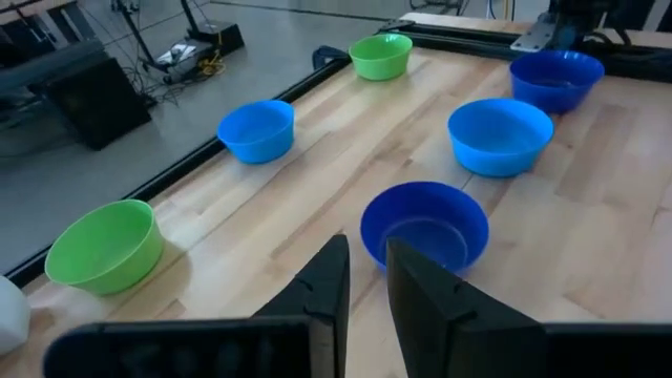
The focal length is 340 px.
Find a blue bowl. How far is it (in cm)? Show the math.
Location: (255, 131)
Endpoints: (217, 131), (293, 131)
Apparent size = 293 - 217 = 76 px
Physical size ≈ 11.9 cm
Distance = focal length * physical size / apparent size = 340 * 11.9 / 76 = 53.2 cm
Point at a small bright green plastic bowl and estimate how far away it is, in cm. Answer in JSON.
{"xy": [103, 255], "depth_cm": 41.7}
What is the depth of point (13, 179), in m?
2.274
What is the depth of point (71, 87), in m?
2.130
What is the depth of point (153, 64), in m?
2.947
